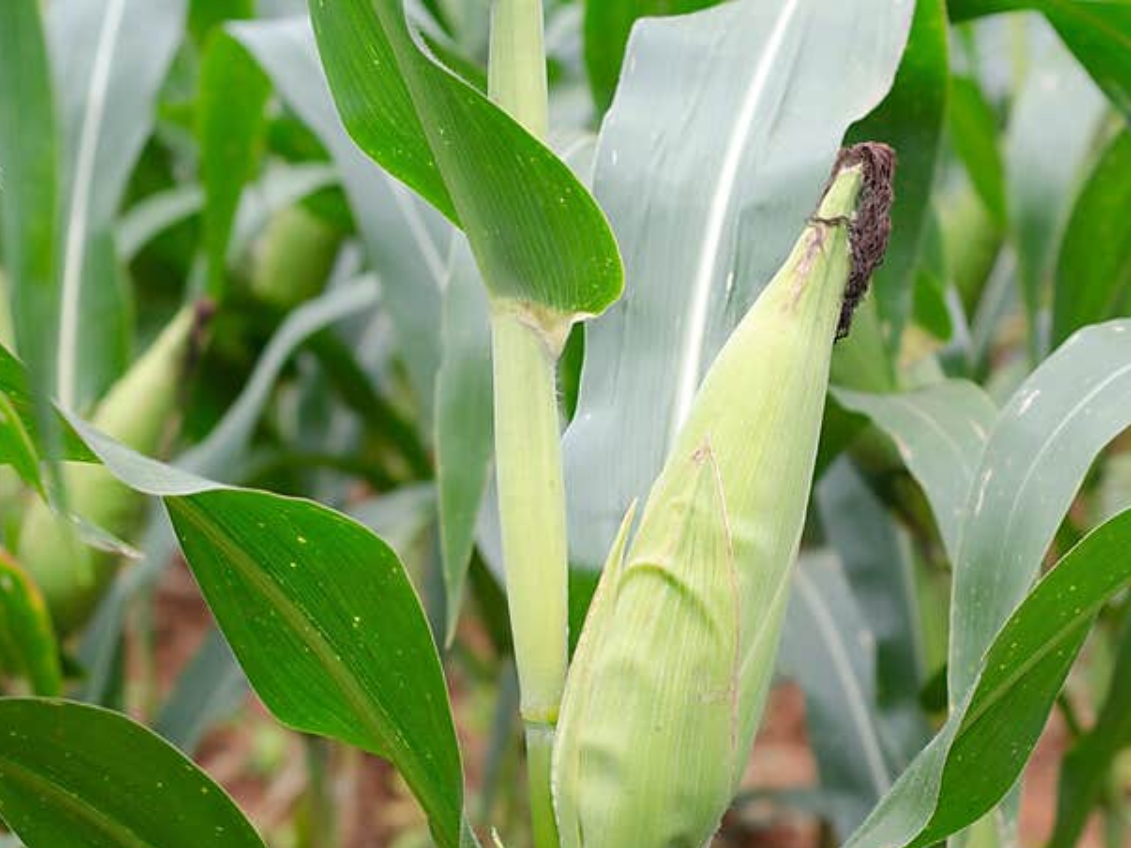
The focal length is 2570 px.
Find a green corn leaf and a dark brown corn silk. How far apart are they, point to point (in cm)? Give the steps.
Green corn leaf: pixel (946, 762), depth ≈ 76.4 cm
Dark brown corn silk: pixel (867, 220), depth ≈ 75.9 cm
Offset across the image ≈ 16.2 cm
Depth offset = 76.4 - 75.9 = 0.5 cm
Total distance = sqrt(offset across the image^2 + depth offset^2) = sqrt(16.2^2 + 0.5^2) = 16.2 cm
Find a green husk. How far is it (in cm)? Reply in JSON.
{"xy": [696, 625], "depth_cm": 72.9}
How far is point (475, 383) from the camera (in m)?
0.93
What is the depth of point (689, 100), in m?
0.88
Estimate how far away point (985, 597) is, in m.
0.78
